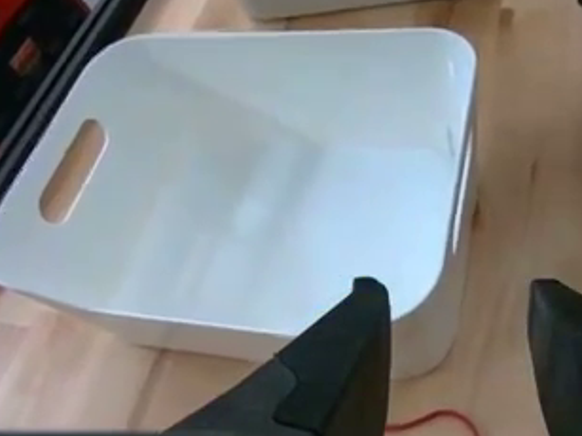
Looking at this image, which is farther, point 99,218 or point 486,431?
point 99,218

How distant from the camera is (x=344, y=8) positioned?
407 mm

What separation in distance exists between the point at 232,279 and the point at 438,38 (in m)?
0.156

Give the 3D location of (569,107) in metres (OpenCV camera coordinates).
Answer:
(0.150, -0.060, 0.310)

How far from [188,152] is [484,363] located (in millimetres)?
204

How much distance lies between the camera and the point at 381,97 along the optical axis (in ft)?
0.981

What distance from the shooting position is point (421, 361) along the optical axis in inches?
9.89

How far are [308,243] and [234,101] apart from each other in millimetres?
88

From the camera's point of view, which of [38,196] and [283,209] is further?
[283,209]

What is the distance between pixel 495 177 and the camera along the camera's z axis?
0.304 metres

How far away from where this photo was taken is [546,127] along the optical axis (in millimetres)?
308

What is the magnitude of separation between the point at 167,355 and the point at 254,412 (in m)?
0.264

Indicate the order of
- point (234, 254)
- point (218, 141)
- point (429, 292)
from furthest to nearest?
1. point (218, 141)
2. point (234, 254)
3. point (429, 292)

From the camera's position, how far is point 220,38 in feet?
0.996

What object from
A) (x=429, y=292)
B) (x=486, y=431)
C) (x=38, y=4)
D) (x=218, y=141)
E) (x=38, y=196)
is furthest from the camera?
(x=38, y=4)

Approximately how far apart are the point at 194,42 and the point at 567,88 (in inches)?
7.83

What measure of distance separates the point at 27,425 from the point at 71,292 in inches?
2.81

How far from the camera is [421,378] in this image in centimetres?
26.5

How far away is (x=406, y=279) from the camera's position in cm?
28.7

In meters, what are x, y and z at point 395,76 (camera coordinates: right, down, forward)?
(0.049, -0.067, 0.285)

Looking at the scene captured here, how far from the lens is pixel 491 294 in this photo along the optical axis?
273mm

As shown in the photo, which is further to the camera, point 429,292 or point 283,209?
point 283,209

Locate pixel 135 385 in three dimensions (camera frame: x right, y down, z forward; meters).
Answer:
(-0.072, 0.080, 0.315)
